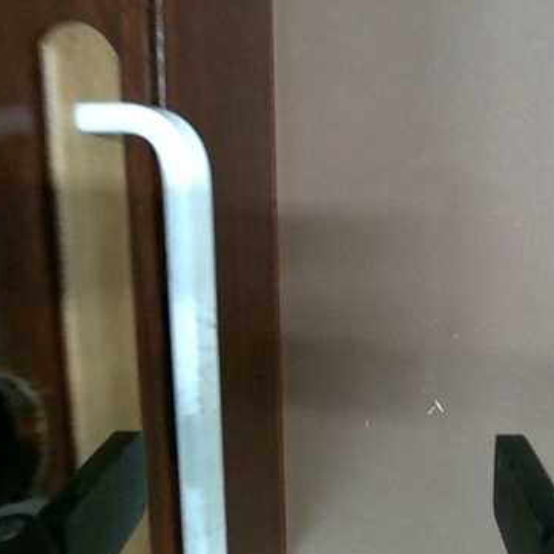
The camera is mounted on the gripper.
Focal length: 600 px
how far should the hand go to the side and up or down to be in front of the shut drawer located at 92,310
I need it in m. Format: JSON Positive means left and down. -> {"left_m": 0.061, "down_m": -0.043}
Find the distance between the shut drawer located at 92,310 and the camera. I need it in m. Format: JSON -> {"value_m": 0.161}
